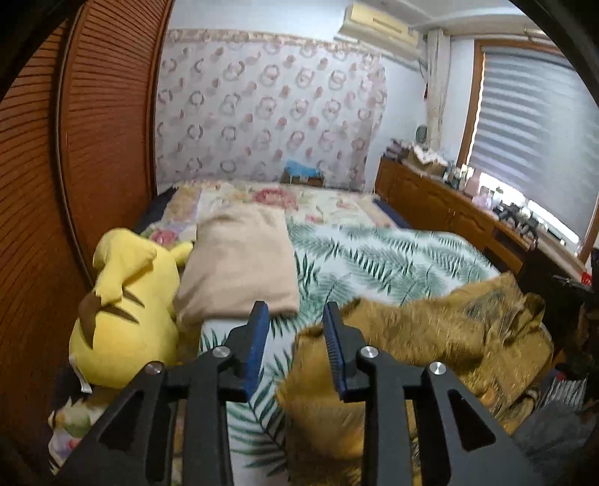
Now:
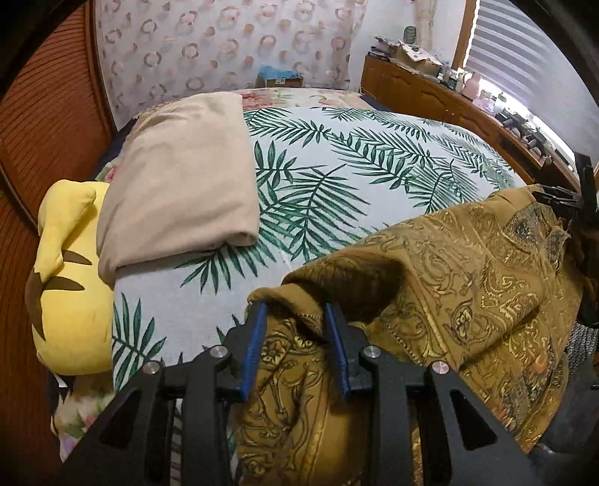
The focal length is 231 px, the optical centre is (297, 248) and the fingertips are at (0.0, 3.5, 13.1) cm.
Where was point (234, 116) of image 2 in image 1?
[281, 230]
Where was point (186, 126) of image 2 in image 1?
[249, 230]
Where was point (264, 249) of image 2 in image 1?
[301, 320]
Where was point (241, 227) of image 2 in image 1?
[290, 306]
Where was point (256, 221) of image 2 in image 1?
[298, 304]
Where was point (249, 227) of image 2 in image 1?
[295, 307]
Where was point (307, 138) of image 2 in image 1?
[328, 252]
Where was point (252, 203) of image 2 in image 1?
[296, 293]
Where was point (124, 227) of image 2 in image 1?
[216, 291]
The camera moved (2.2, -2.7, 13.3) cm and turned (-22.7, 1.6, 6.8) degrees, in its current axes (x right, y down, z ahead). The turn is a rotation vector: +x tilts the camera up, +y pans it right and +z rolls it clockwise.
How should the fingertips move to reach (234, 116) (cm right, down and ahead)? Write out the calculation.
Match in image 1: (281, 230)
Lens distortion: too large to triangulate
Depth by eye: about 22.4 cm
Right of the camera: about -7.2 cm
Down from the camera: about -14.9 cm
From the fingertips = (right, down, depth) - fingertips = (-7.2, -14.9, 22.4) - (0.0, 3.5, 13.1) = (-7.2, -18.4, 9.3) cm
Between the fingers? no
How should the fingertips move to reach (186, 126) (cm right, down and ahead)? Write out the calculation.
Match in image 1: (249, 230)
Lens distortion: too large to triangulate
Depth by eye: about 20.6 cm
Right of the camera: about -12.2 cm
Down from the camera: about -13.4 cm
From the fingertips = (right, down, depth) - fingertips = (-12.2, -13.4, 20.6) - (0.0, 3.5, 13.1) = (-12.2, -16.9, 7.5) cm
Between the fingers? no
